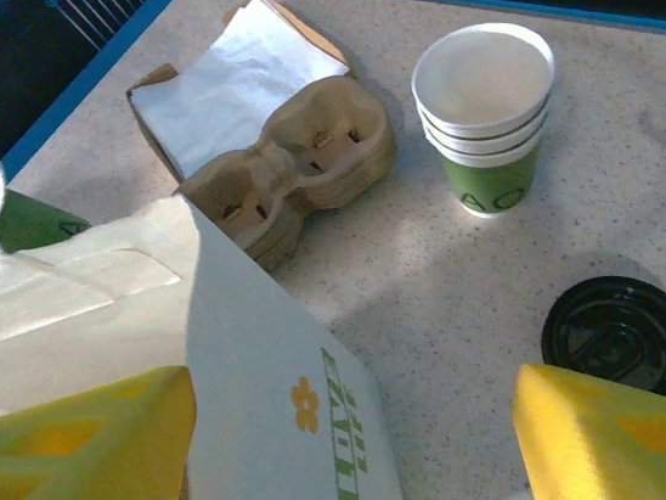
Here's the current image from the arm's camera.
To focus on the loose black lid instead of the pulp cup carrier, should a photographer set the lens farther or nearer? Nearer.
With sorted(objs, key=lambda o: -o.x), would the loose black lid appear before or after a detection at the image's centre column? Before.
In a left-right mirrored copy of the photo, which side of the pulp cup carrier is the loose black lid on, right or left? Left.
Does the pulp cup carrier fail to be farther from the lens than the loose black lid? No.
